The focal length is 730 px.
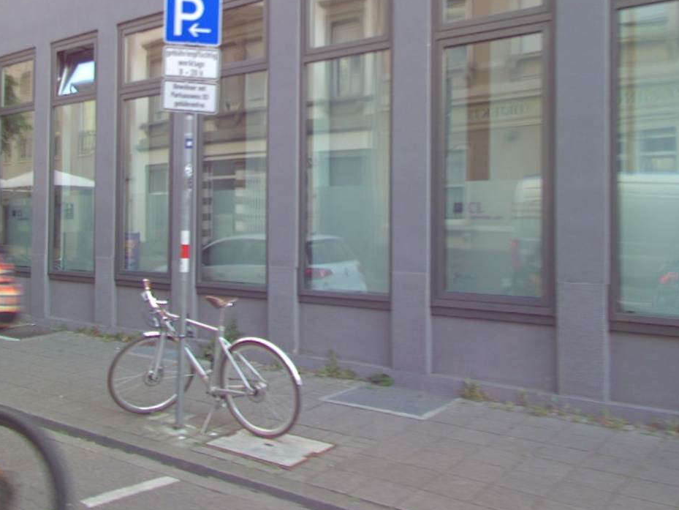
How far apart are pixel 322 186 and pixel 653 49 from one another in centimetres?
325

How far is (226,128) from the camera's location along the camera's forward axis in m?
5.33

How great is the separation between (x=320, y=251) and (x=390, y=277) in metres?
0.82

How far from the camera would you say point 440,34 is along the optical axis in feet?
20.5

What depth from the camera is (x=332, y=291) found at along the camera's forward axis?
24.9ft

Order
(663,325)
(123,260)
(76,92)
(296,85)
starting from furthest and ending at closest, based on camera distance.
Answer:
(76,92) → (123,260) → (296,85) → (663,325)

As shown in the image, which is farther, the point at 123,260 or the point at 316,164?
the point at 123,260

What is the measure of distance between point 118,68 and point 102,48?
43 cm

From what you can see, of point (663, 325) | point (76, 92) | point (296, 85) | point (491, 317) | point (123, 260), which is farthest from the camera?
point (76, 92)

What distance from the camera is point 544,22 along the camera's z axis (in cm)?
584

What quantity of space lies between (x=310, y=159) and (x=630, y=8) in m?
3.04

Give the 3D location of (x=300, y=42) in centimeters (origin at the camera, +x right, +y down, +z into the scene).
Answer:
(-39, -206, 719)

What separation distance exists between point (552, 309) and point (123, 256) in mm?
5217

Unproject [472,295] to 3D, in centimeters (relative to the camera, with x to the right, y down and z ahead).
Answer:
(108, 32, 623)

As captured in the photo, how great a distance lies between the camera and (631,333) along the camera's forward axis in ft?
18.6

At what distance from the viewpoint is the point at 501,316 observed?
6.13m

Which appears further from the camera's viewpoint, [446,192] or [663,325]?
[446,192]

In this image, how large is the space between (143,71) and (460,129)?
4446mm

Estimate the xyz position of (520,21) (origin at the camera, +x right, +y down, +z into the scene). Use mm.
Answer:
(1456, -1847, 6020)

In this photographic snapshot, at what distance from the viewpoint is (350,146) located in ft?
25.0

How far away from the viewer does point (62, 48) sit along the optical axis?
9.32 metres

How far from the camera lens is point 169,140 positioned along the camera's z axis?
821 centimetres

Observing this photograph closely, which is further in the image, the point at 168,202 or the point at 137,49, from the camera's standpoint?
the point at 137,49
